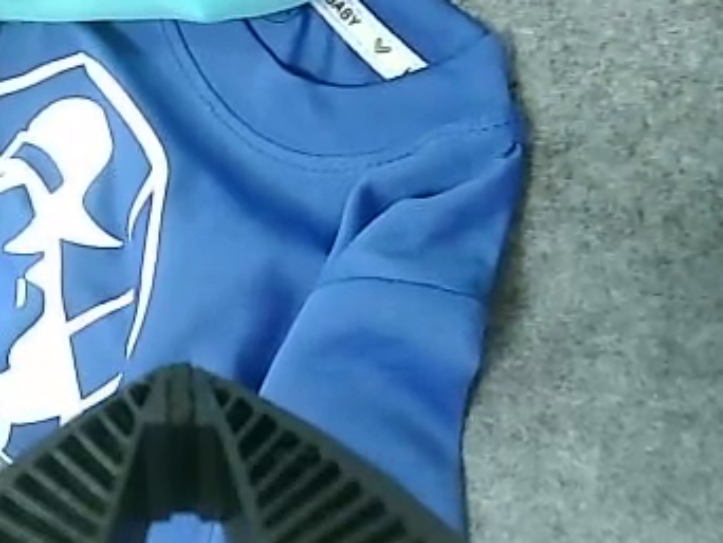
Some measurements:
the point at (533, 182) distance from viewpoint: 25.0 cm
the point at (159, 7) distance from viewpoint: 26.8 cm
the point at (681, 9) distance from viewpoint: 24.7 cm
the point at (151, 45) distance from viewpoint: 28.3 cm
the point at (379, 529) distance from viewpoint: 10.0 cm
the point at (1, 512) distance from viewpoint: 9.8 cm
